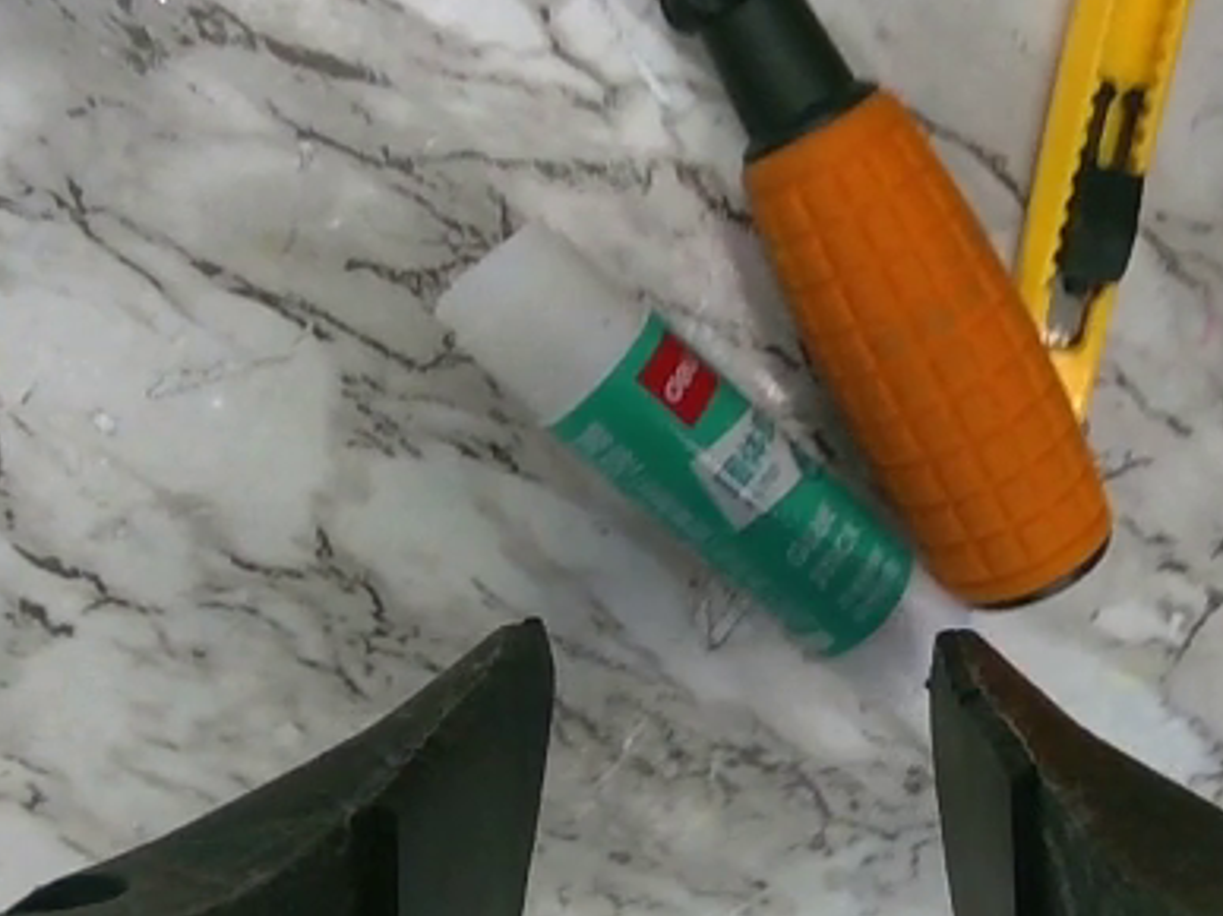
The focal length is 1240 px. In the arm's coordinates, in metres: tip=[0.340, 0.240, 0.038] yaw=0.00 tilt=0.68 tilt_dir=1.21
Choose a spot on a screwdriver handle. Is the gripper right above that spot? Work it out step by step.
Screwdriver handle: at (921, 336)
Going straight down, the gripper lands at: (698, 600)
Offset right in the image ≈ 0.022 m
Offset up in the image ≈ 0.038 m
Image right, in the arm's axes = (cos(yaw), sin(yaw)) = (cos(0.00), sin(0.00)) = (1.000, 0.000)
Image up, in the arm's axes = (-sin(yaw), cos(yaw)) = (0.000, 1.000)
Move = offset right × image right + offset up × image up = 0.022 × (1.000, 0.000) + 0.038 × (0.000, 1.000) = (0.022, 0.038) m
New position = tip + move = (0.340, 0.240) + (0.022, 0.038) = (0.362, 0.278) m
Length of the move = √(0.022² + 0.038²) = 0.044 m
Lined up (within 0.02 m)? 0.044 ≥ 0.02, so no
